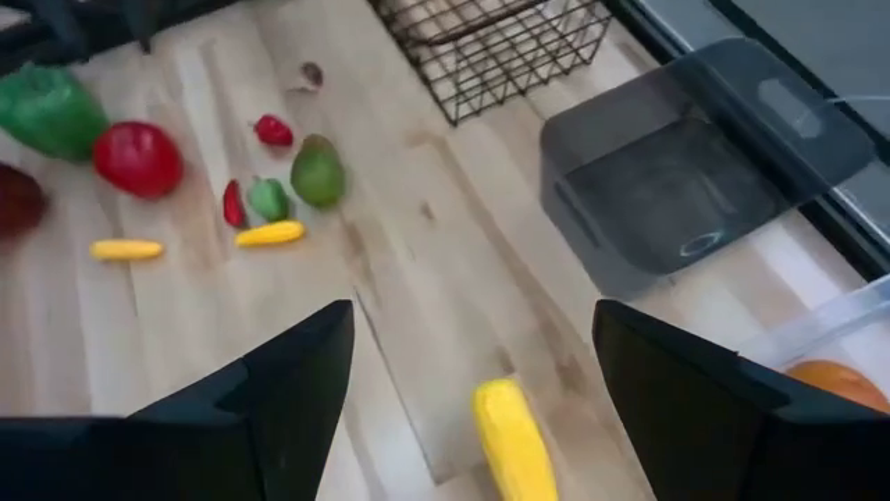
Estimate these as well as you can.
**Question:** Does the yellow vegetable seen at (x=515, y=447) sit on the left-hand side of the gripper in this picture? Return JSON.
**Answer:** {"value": false}

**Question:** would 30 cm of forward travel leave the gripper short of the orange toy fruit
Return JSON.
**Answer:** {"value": false}

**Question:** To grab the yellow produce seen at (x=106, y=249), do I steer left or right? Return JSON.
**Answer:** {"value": "left"}

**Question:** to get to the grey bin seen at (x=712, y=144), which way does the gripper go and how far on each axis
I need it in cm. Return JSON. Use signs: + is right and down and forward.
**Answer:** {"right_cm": 23.0, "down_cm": -0.1, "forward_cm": 31.5}

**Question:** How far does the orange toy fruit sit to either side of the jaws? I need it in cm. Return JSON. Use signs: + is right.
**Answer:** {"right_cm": 22.8}

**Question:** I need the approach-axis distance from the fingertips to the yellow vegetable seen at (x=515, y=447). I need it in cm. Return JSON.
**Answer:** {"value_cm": 12.9}

